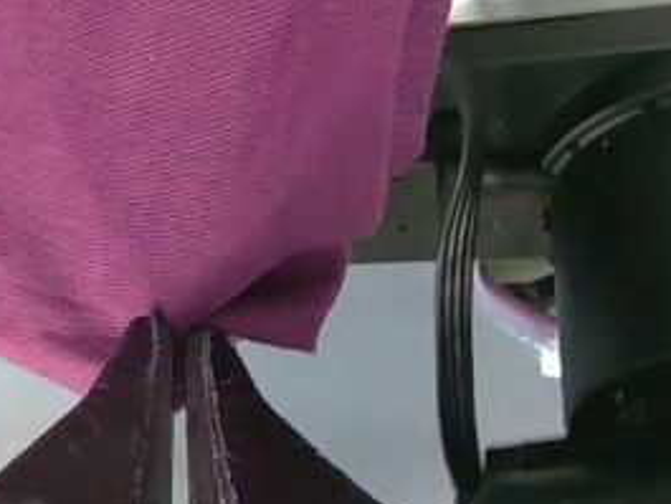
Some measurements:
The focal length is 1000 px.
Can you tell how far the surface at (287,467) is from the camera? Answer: That's 3.5 inches.
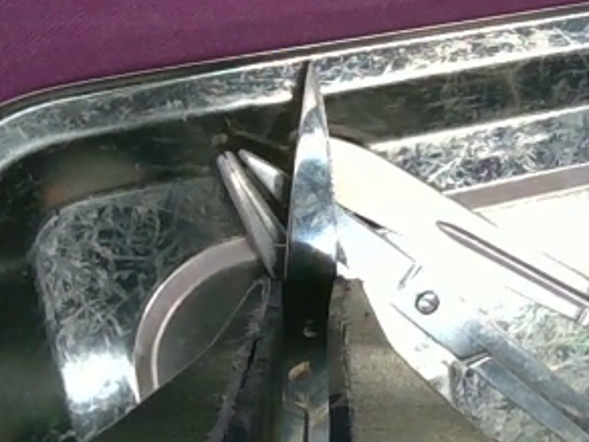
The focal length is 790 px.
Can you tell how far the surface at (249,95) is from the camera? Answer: That's 5.5 inches.
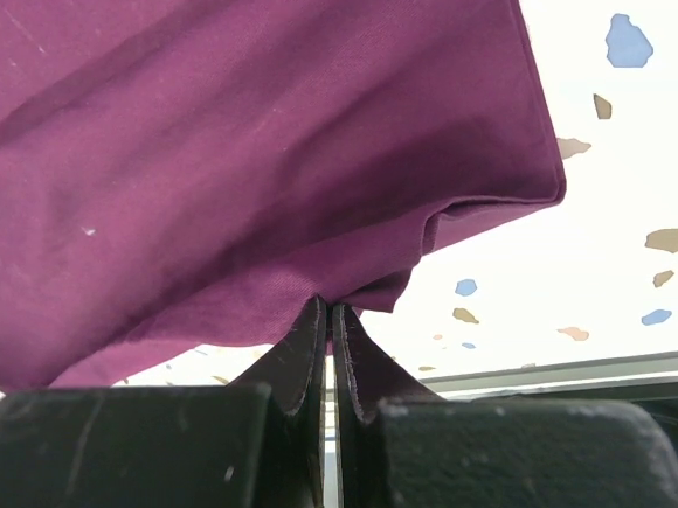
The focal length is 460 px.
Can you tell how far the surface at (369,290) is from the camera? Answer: That's 5.8 inches.
